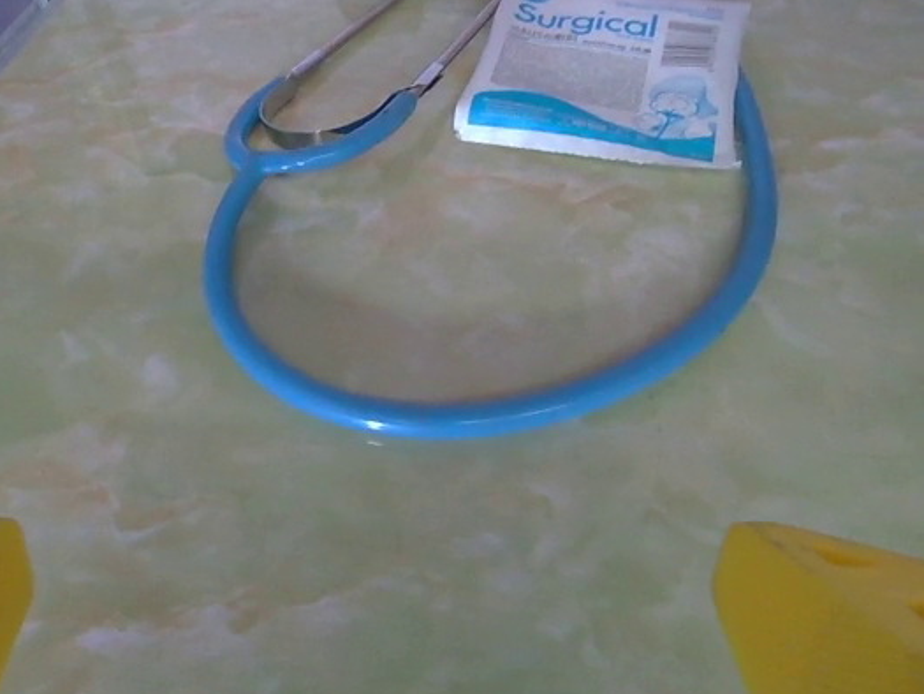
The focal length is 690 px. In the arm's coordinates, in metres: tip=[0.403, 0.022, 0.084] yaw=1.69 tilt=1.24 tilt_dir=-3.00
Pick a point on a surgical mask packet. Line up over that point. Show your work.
Surgical mask packet: at (609, 67)
Where the gripper would land: (387, 656)
Offset right in the picture: about 0.087 m
Offset up in the picture: about 0.201 m
Picture right, in the arm's axes = (cos(yaw), sin(yaw)) = (cos(1.69), sin(1.69)) = (-0.119, 0.993)
Picture up, in the arm's axes = (-sin(yaw), cos(yaw)) = (-0.993, -0.119)
Move = offset right * picture right + offset up * picture up = 0.087 * (-0.119, 0.993) + 0.201 * (-0.993, -0.119) = (-0.210, 0.062) m
Goal = tip + move = (0.403, 0.022) + (-0.210, 0.062) = (0.193, 0.084) m
Distance to move = sqrt((-0.210)^2 + 0.062^2) = 0.219 m
Lined up to begin with (within 0.02 m)? 0.219 >= 0.02, so no
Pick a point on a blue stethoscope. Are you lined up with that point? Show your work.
Blue stethoscope: at (506, 402)
Where the gripper would land: (387, 656)
Offset right in the picture: about 0.031 m
Offset up in the picture: about 0.059 m
Picture right, in the arm's axes = (cos(yaw), sin(yaw)) = (cos(1.69), sin(1.69)) = (-0.119, 0.993)
Picture up, in the arm's axes = (-sin(yaw), cos(yaw)) = (-0.993, -0.119)
Move = offset right * picture right + offset up * picture up = 0.031 * (-0.119, 0.993) + 0.059 * (-0.993, -0.119) = (-0.062, 0.024) m
Goal = tip + move = (0.403, 0.022) + (-0.062, 0.024) = (0.341, 0.046) m
Distance to move = sqrt((-0.062)^2 + 0.024^2) = 0.066 m
Lined up (within 0.02 m)? 0.066 >= 0.02, so no
